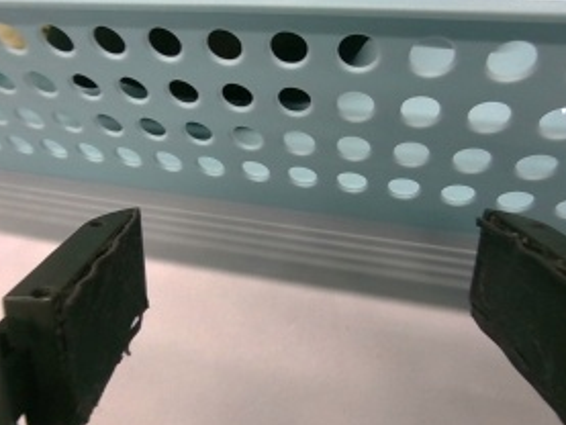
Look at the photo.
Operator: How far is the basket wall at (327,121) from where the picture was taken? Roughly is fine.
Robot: Approximately 11 cm
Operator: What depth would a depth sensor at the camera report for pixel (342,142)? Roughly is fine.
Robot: Approximately 12 cm
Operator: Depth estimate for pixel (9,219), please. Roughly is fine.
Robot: Approximately 17 cm
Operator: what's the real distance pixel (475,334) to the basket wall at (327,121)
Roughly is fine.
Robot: Approximately 7 cm
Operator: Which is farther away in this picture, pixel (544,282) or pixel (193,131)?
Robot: Pixel (193,131)
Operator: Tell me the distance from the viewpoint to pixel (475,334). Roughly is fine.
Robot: Approximately 13 cm
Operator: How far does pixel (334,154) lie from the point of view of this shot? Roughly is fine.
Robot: Approximately 12 cm
